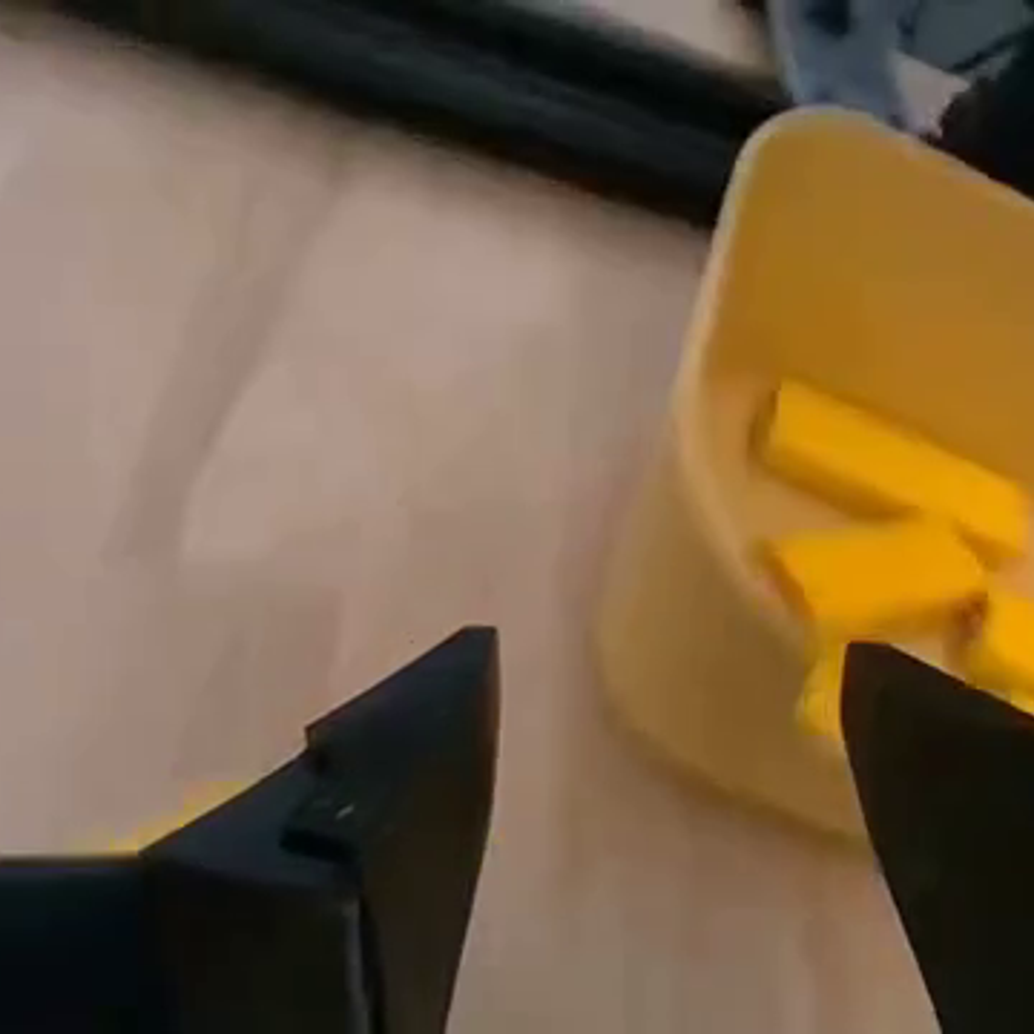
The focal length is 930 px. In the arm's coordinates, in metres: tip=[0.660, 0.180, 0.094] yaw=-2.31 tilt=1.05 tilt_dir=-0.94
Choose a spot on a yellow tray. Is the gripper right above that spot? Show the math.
Yellow tray: at (940, 317)
Going straight down, the gripper lands at: (513, 890)
Offset right in the image ≈ 0.101 m
Offset up in the image ≈ 0.153 m
Image right, in the arm's axes = (cos(yaw), sin(yaw)) = (cos(-2.31), sin(-2.31)) = (-0.674, -0.739)
Image up, in the arm's axes = (-sin(yaw), cos(yaw)) = (0.739, -0.674)
Move = offset right × image right + offset up × image up = 0.101 × (-0.674, -0.739) + 0.153 × (0.739, -0.674) = (0.045, -0.178) m
Goal = tip + move = (0.660, 0.180) + (0.045, -0.178) = (0.705, 0.002) m
Distance to move = √(0.045² + (-0.178)²) = 0.184 m
Lined up (within 0.02 m)? 0.184 ≥ 0.02, so no
